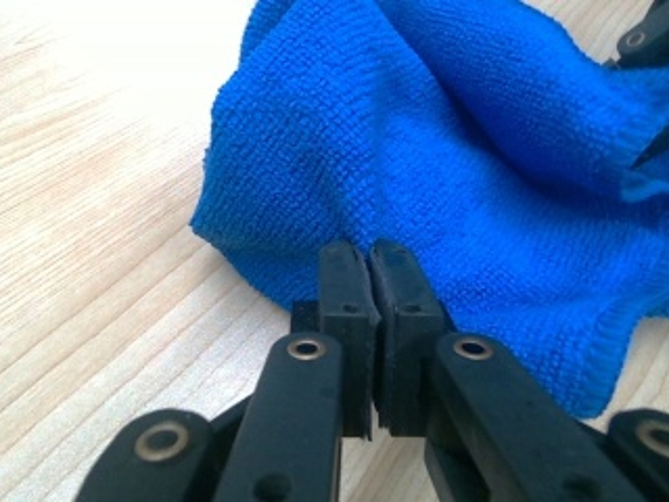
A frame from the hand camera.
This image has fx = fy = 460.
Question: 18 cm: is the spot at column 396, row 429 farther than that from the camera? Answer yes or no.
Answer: No

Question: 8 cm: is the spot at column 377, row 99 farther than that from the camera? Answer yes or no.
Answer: Yes

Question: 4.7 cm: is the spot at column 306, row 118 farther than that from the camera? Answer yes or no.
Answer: Yes

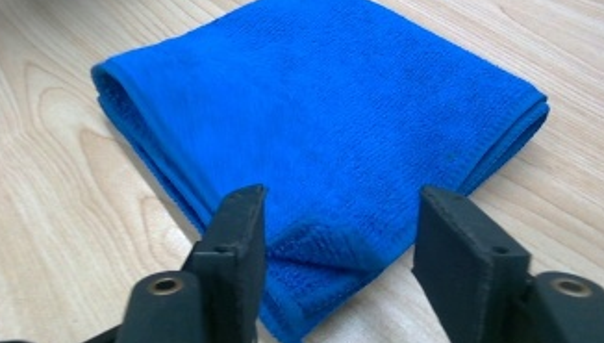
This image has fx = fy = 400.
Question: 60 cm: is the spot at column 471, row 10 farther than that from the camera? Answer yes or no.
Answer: No

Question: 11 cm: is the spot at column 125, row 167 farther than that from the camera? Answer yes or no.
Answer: Yes

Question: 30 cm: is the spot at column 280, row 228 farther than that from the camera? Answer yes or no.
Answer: No

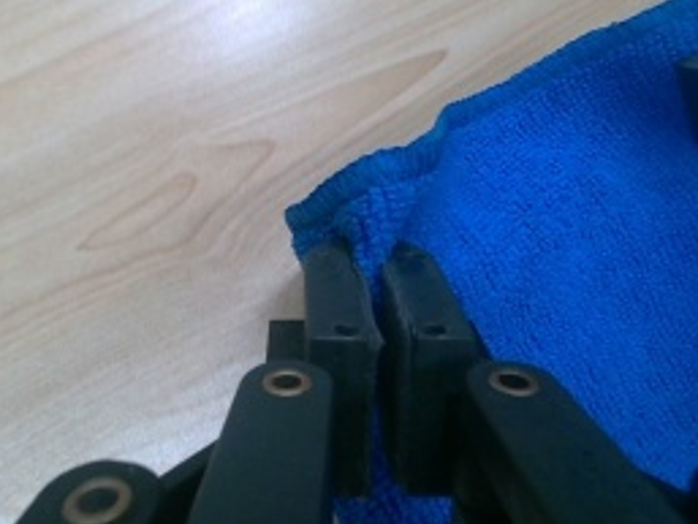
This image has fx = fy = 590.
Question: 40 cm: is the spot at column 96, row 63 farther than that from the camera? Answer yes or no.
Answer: No

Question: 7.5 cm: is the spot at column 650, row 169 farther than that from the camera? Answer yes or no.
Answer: Yes

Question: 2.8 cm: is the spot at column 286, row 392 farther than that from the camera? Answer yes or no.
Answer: Yes

